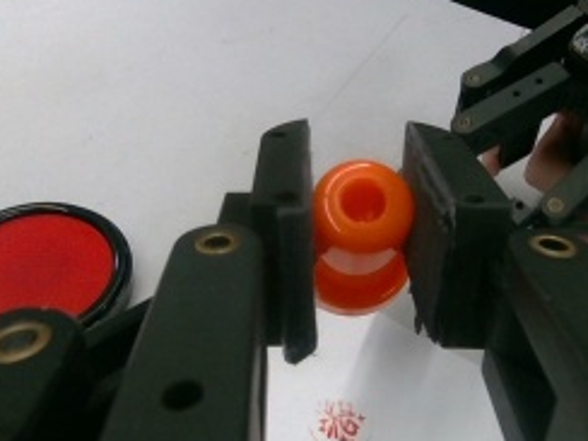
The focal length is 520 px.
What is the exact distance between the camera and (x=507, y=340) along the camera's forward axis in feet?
0.25

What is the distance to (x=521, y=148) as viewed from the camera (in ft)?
0.72

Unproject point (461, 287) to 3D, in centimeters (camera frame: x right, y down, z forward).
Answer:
(2.7, 1.1, 8.1)

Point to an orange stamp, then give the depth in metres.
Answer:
(362,230), 0.096 metres

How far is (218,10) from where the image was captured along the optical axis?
0.38 meters

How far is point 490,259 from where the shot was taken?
0.08 metres

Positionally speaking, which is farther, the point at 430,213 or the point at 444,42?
the point at 444,42

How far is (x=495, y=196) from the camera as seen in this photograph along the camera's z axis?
0.08m

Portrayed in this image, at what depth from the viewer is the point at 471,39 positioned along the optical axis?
0.42 meters

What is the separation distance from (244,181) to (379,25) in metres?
0.21

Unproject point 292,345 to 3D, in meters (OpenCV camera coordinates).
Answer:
(0.000, 0.020, 0.085)

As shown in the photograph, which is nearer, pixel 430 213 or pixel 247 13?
pixel 430 213

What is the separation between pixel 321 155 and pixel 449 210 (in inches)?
8.41

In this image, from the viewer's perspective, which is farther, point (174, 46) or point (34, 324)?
point (174, 46)

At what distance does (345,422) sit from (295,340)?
0.12 meters

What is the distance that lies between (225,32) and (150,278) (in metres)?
0.21

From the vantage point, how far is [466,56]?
395mm

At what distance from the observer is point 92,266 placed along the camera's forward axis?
206 mm
